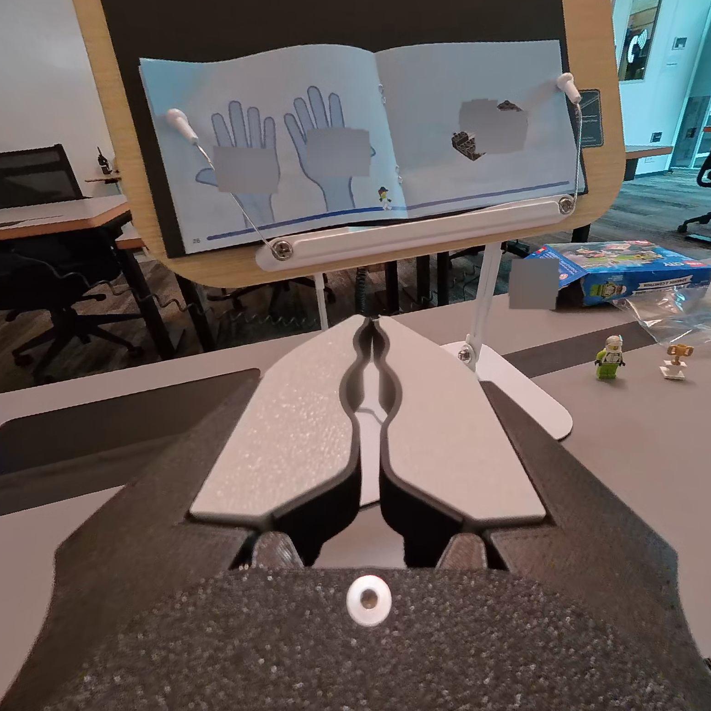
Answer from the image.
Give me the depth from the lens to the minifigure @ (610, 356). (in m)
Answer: approximately 0.334 metres
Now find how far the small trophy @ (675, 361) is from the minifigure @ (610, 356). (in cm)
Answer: approximately 6.0 centimetres
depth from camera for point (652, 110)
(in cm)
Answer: approximately 444.4 centimetres
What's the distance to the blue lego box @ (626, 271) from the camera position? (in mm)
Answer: approximately 442 millimetres
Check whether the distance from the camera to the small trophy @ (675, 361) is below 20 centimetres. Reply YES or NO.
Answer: NO
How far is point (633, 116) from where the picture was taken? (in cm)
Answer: approximately 444.0 centimetres
